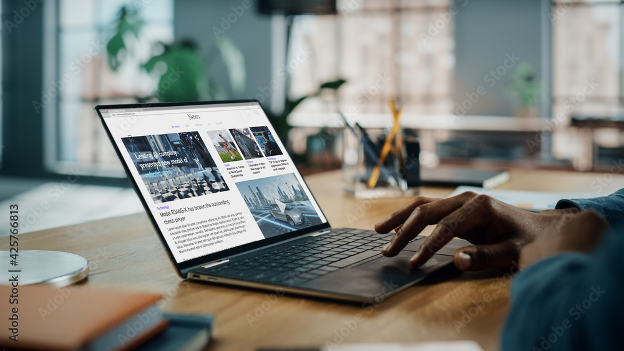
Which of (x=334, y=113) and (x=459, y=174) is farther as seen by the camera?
(x=334, y=113)

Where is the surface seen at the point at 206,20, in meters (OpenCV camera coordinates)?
(-1.30, -1.90, 6.57)

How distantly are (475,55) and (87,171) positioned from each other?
4.74 meters

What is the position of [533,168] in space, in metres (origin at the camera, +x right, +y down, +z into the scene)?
(1.96, -0.06, 4.76)

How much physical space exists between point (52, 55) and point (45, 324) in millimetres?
6816

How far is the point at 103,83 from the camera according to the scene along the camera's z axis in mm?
6336

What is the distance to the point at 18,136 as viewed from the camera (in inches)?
251

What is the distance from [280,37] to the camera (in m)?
7.02

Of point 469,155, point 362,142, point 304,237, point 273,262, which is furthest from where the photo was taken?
point 469,155

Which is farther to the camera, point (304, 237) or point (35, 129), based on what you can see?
point (35, 129)

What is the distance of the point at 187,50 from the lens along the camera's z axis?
3439 mm

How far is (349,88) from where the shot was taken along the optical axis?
696 centimetres

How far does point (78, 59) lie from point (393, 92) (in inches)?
151

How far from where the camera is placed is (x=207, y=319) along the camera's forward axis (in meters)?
0.45

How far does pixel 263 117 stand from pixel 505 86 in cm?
578

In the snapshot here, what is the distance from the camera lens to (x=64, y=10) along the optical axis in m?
6.39

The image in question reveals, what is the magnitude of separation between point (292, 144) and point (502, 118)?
244cm

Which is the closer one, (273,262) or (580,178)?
(273,262)

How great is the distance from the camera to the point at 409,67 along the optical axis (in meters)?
6.65

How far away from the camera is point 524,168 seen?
4852mm

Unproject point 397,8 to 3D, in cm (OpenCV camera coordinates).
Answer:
(105, -206, 662)

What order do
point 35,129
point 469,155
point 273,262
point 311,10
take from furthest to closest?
point 35,129, point 469,155, point 311,10, point 273,262

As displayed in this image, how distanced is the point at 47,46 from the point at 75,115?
86 cm
